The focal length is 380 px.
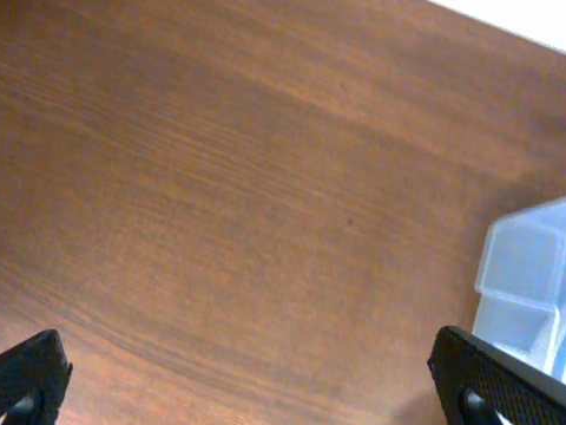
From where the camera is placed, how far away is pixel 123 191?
0.332 meters

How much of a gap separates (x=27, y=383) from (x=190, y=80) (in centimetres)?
32.2

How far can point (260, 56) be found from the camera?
1.196 feet

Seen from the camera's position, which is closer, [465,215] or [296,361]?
[296,361]

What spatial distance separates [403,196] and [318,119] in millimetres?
106

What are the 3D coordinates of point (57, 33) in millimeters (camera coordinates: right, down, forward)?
(-213, -169, 343)

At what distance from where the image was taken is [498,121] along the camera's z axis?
386mm

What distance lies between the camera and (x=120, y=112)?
341mm

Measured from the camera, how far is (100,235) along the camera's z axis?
325 mm

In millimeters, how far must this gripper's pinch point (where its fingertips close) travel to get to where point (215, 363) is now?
253

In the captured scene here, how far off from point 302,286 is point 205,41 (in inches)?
9.67

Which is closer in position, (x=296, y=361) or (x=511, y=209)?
(x=296, y=361)

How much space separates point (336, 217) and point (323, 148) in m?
0.066

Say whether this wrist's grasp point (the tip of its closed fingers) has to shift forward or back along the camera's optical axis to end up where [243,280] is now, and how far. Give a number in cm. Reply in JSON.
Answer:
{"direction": "forward", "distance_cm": 24.1}

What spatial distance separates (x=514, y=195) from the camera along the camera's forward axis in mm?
378

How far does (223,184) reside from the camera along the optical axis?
0.345 metres

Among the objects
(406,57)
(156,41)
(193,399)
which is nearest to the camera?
(193,399)

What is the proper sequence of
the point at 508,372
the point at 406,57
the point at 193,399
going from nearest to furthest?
1. the point at 508,372
2. the point at 193,399
3. the point at 406,57

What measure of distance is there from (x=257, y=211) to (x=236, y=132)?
0.249 feet

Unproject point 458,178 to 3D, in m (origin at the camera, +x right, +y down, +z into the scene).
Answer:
(0.164, -0.032, 0.373)

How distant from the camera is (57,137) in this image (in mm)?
331

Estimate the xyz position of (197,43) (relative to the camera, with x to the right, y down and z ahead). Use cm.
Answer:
(-8.2, -16.1, 35.9)

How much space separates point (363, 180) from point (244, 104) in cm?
13.1

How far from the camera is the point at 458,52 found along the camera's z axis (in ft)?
1.279

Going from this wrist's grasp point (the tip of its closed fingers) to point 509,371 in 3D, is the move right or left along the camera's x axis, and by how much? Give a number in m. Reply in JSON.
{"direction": "right", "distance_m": 0.050}

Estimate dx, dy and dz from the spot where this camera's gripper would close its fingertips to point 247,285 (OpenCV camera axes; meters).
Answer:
(-0.024, 0.030, 0.241)
